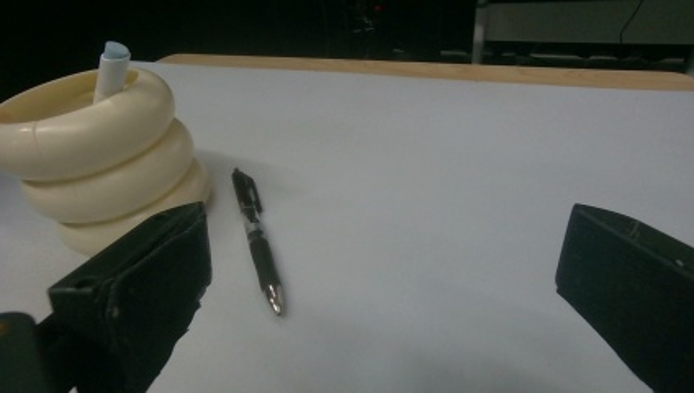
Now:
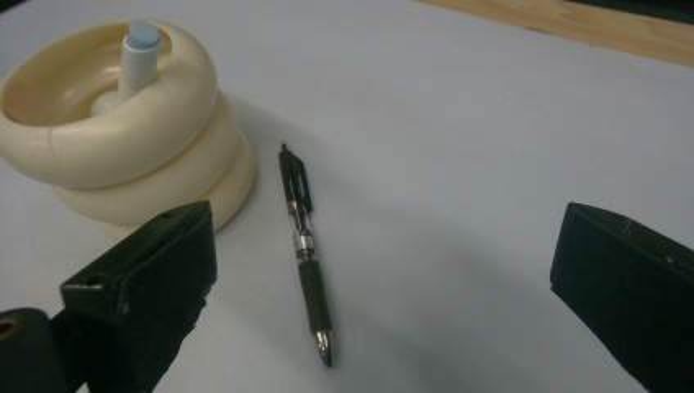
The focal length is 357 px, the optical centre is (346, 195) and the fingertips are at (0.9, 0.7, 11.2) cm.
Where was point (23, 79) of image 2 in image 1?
[10, 112]
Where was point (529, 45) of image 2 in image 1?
[430, 86]
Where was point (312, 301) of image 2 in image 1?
[262, 265]
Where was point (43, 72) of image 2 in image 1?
[29, 109]
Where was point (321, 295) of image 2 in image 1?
[270, 261]
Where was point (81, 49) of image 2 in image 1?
[63, 95]
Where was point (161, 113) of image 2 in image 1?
[128, 112]
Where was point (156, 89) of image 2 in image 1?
[125, 94]
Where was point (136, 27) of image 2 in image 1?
[111, 45]
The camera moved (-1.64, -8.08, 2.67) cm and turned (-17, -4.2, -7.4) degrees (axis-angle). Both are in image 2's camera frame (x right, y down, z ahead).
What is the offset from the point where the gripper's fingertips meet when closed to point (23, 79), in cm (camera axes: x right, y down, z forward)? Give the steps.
Match in image 1: (10, 112)
Lens distortion: small
Corrected for the turn = (10, 112) rotated by (17, 4.2, 7.4) degrees = (36, -48)
Parallax in y = -48 - 79 = -127 px
Pixels from centre = -48 - 195 = -243 px
Depth = (focal length * move down - pixels from centre * move ahead) / parallax = (357 * (-8.08) - (-243) * 2.67) / (-127) = (-2884.56 - (-648.81)) / (-127) = -2235.75 / (-127) = 17.6 cm
Right of the camera ≈ -16.1 cm
Down from the camera ≈ -5.8 cm
Offset = (right, down, depth) - fingertips = (-16.1, -5.8, 17.6) - (0.9, 0.7, 11.2) = (-17.0, -6.5, 6.4) cm
Between the fingers? no
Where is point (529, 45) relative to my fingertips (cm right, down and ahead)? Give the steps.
Match in image 1: (430, 86)
Lens distortion: small
Corrected for the turn = (430, 86) rotated by (17, 4.2, 7.4) degrees = (497, -33)
Parallax in y = -33 - 45 = -78 px
Pixels from centre = -33 - 195 = -228 px
Depth = (focal length * move down - pixels from centre * move ahead) / parallax = (357 * (-8.08) - (-228) * 2.67) / (-78) = (-2884.56 - (-608.76)) / (-78) = -2275.8 / (-78) = 29.2 cm
Right of the camera ≈ 15.2 cm
Down from the camera ≈ -12.4 cm
Offset = (right, down, depth) - fingertips = (15.2, -12.4, 29.2) - (0.9, 0.7, 11.2) = (14.3, -13.1, 18.0) cm
Between the fingers? no
